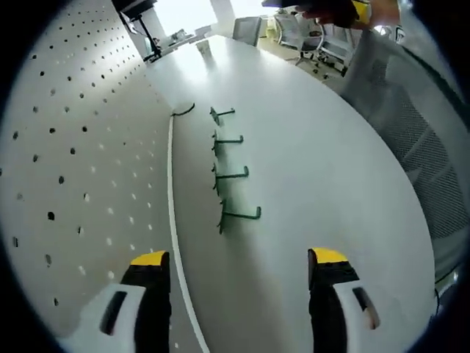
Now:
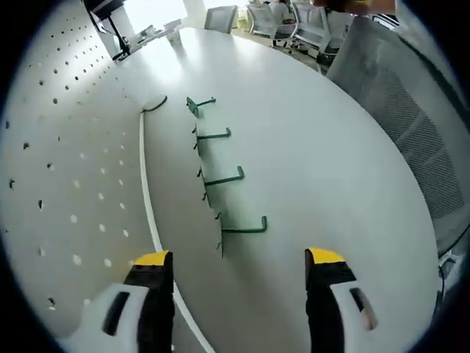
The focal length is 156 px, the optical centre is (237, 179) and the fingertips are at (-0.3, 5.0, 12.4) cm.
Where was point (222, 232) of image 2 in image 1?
[223, 215]
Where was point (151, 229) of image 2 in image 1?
[170, 222]
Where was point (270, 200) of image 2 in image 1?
[269, 196]
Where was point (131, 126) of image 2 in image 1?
[162, 126]
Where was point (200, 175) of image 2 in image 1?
[214, 170]
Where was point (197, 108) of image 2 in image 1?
[217, 117]
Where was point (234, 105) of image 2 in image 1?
[250, 116]
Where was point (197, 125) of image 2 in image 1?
[217, 131]
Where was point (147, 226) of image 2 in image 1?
[168, 219]
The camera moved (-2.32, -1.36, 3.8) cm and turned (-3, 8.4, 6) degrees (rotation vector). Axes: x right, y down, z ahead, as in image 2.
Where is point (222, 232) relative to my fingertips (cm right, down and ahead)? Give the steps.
In image 1: (223, 215)
Lens distortion: too large to triangulate
Estimated depth ≈ 14.0 cm
Right of the camera ≈ -1.4 cm
Down from the camera ≈ 5.0 cm
From the fingertips = (right, down, depth) - fingertips = (-1.4, 5.0, 14.0) - (-0.3, 5.0, 12.4) = (-1.1, 0.0, 1.6) cm
Between the fingers? no
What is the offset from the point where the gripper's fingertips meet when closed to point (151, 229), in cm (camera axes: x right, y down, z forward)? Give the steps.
In image 1: (170, 222)
Lens distortion: too large to triangulate
Estimated depth ≈ 14.2 cm
Right of the camera ≈ -9.2 cm
Down from the camera ≈ 5.3 cm
From the fingertips = (right, down, depth) - fingertips = (-9.2, 5.3, 14.2) - (-0.3, 5.0, 12.4) = (-8.9, 0.3, 1.8) cm
Between the fingers? no
